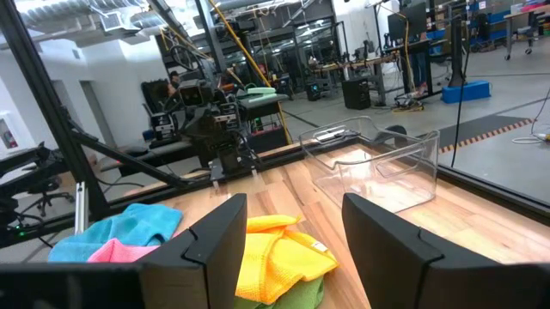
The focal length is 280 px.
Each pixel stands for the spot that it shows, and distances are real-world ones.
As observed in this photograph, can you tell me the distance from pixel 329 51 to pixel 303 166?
15.832 ft

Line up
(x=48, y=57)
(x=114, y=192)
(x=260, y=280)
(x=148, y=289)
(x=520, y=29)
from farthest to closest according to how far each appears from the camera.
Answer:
(x=520, y=29) → (x=48, y=57) → (x=114, y=192) → (x=260, y=280) → (x=148, y=289)

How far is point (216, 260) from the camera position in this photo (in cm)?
6.6

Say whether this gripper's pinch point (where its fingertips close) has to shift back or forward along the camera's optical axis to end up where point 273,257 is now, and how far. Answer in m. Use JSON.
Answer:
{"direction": "forward", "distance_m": 0.181}

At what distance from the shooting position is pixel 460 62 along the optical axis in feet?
12.376

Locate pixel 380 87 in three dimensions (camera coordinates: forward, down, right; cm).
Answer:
(462.3, -114.4, 178.4)

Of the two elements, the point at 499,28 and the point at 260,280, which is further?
the point at 499,28

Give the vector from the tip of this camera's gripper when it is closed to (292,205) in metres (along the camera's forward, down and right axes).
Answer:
(0.430, 0.076, 0.027)

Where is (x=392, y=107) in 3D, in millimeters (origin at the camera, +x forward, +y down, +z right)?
(4345, -766, 1865)

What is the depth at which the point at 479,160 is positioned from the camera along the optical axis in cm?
213.5

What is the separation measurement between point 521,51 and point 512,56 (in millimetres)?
246

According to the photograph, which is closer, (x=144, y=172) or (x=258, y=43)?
(x=144, y=172)

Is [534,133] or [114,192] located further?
[534,133]

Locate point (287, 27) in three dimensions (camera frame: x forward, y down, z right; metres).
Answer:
(4.873, -2.262, 0.250)

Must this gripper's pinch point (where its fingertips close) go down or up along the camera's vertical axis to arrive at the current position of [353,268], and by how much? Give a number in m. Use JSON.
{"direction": "down", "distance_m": 0.120}

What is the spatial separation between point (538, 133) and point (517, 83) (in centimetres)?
210.4

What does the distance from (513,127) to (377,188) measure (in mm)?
2994

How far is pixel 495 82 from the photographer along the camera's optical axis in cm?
419.4

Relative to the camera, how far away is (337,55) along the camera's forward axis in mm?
5037

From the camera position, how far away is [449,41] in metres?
3.850

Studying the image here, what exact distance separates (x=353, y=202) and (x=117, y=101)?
545.9cm

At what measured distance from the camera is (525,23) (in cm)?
481.0

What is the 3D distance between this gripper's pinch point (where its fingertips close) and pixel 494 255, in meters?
0.323

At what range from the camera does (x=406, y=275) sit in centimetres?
6.6

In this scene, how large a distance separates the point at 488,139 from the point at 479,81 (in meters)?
1.756

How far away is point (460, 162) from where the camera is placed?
2.160m

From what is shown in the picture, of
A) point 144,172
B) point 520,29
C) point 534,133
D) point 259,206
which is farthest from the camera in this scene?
point 520,29
